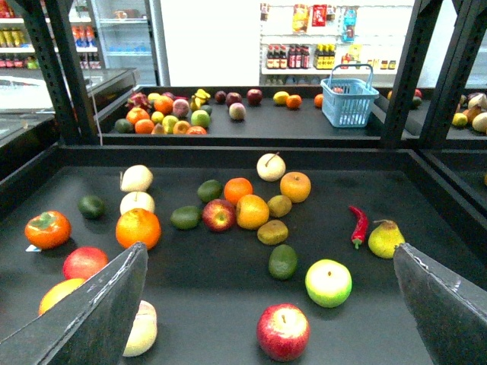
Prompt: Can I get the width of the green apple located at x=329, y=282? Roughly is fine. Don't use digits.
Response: Eight centimetres.

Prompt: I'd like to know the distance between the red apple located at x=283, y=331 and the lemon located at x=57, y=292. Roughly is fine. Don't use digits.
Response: Thirty-six centimetres.

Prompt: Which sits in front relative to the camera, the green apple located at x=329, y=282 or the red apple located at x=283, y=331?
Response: The red apple.

